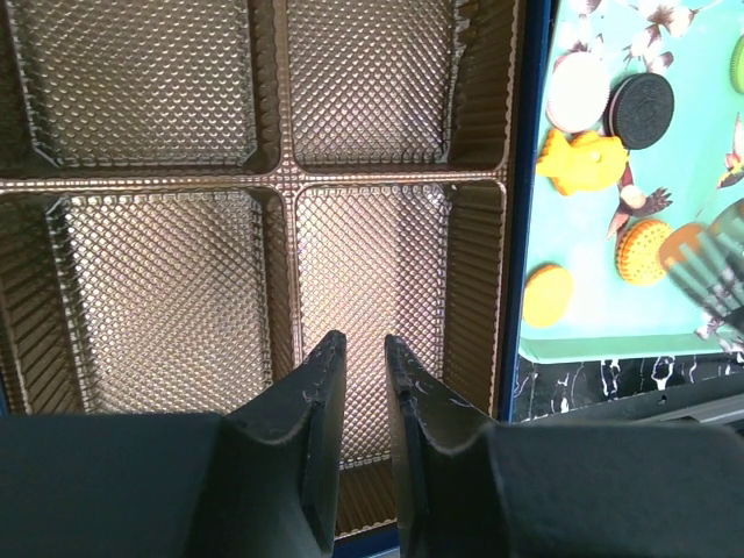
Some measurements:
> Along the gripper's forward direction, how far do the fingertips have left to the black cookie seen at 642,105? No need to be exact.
About 182 mm along the axis.
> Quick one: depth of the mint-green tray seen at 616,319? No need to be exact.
Approximately 339 mm.
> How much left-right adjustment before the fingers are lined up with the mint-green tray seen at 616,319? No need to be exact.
From here, 184 mm to the right.
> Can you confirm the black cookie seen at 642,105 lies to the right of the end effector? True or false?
True.
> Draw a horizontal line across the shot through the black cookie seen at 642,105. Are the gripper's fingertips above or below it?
In the shot, the gripper's fingertips are below the black cookie seen at 642,105.
